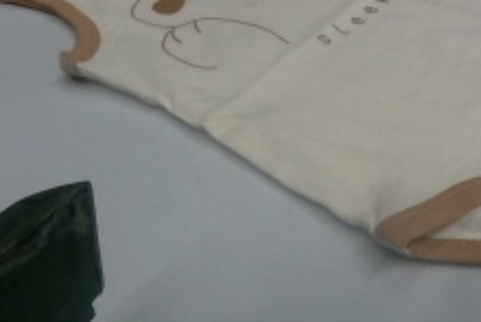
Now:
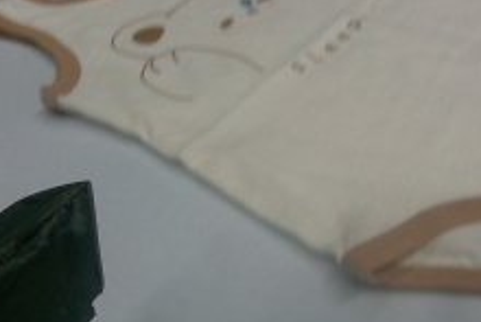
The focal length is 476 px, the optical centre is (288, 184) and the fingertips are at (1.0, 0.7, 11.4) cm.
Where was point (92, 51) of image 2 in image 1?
[112, 19]
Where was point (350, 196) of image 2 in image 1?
[382, 167]
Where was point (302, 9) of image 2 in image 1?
out of view
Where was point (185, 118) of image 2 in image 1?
[208, 87]
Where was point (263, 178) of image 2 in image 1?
[290, 148]
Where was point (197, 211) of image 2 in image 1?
[222, 179]
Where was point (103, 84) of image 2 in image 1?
[124, 52]
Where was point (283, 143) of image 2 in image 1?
[310, 114]
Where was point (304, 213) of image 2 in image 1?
[334, 184]
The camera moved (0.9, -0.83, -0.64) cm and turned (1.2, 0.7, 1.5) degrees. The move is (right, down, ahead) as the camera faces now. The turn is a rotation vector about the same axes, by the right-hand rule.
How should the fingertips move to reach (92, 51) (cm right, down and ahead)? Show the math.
Match in image 1: (112, 19)
Lens distortion: small
Without the rotation = (112, 19) rotated by (-1.2, -0.7, -1.5) degrees = (102, 34)
Shift in y = 34 - 51 = -17 px
Pixels from centre = 34 - 184 = -150 px
Depth = (focal length * move down - pixels from centre * move ahead) / shift = (476 * (-0.83) - (-150) * (-0.64)) / (-17) = (-395.08 - 96) / (-17) = -491.08 / (-17) = 28.9 cm
Right of the camera = (x - centre x) * depth / focal length = (92 - 288) * 28.9 / 476 = -11.9 cm
Down from the camera = (y - centre y) * depth / focal length = (51 - 184) * 28.9 / 476 = -8.1 cm
Offset = (right, down, depth) - fingertips = (-11.9, -8.1, 28.9) - (1.0, 0.7, 11.4) = (-12.9, -8.8, 17.5) cm
Is that point where the fingertips would close? no
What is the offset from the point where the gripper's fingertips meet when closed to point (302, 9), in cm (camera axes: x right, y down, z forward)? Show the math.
Match in image 1: out of view, so can't triangulate
Depth: about 31.7 cm
Right of the camera = (x - centre x) * depth / focal length = (302 - 288) * 31.7 / 476 = 0.9 cm
Down from the camera = (y - centre y) * depth / focal length = (9 - 184) * 31.7 / 476 = -11.7 cm
Offset = (right, down, depth) - fingertips = (0.9, -11.7, 31.7) - (1.0, 0.7, 11.4) = (-0.1, -12.4, 20.3) cm
Is that point where the fingertips would close? no
